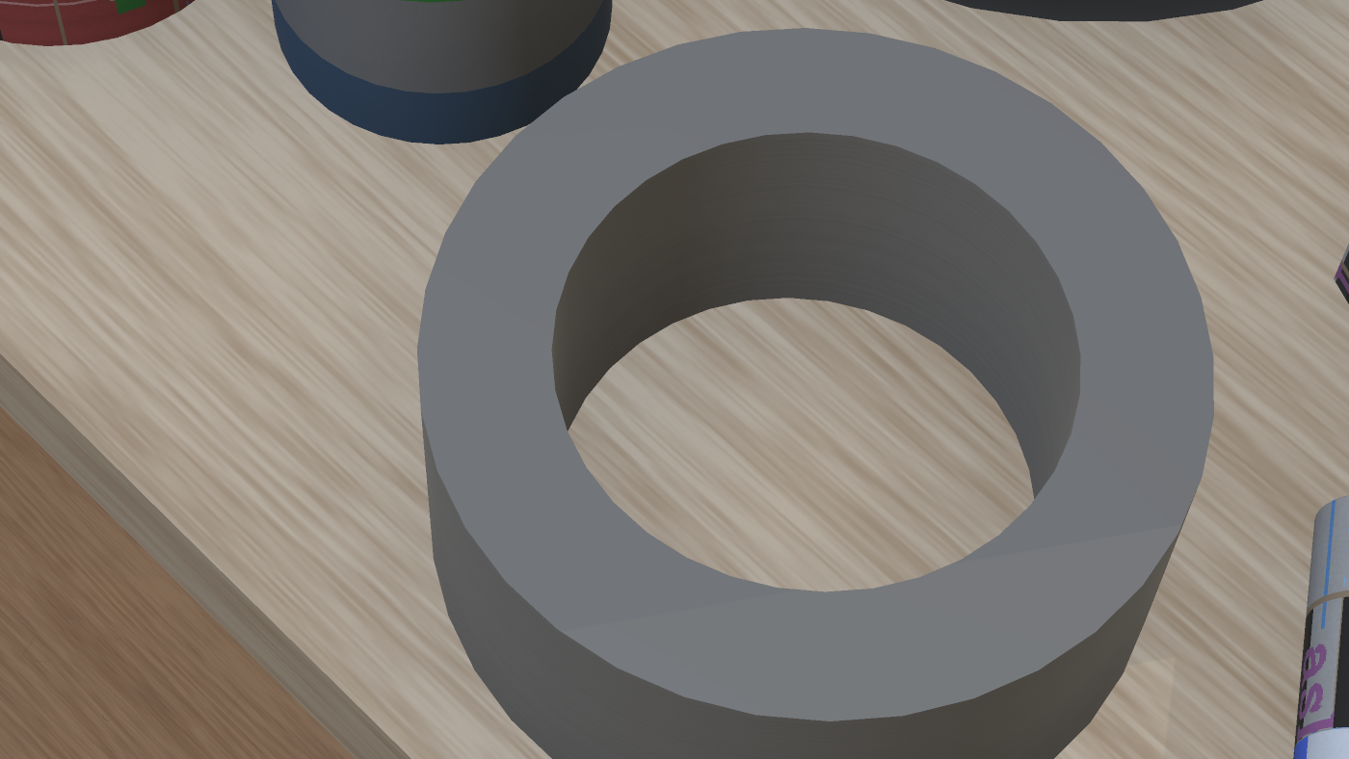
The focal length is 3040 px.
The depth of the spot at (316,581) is 47 cm.
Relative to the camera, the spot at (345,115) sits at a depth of 51 cm.
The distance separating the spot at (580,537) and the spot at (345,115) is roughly 12 cm.
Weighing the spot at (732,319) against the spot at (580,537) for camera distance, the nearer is the spot at (580,537).
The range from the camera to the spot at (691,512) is 48 cm.
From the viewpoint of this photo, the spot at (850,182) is 46 cm away.
